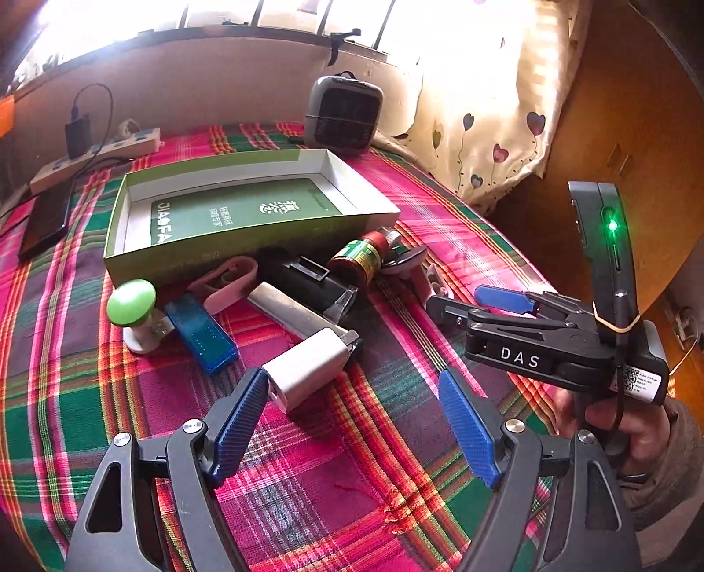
[request] If a robot told to pick up whichever of the grey heater or the pink clip is on the left grabbed the wrong one, which did it grab?
[reply] the grey heater
[request] Tapping the grey heater on its left side as the camera sees it: will that move the grey heater away from the green knob?
[reply] yes
[request] Would the pink clip be cut away before the middle if you cropped the photo bit by bit from its left side?
[reply] yes
[request] Discarding the one that sits lower in the picture, which of the grey heater or the pink clip is kept?
[reply] the grey heater
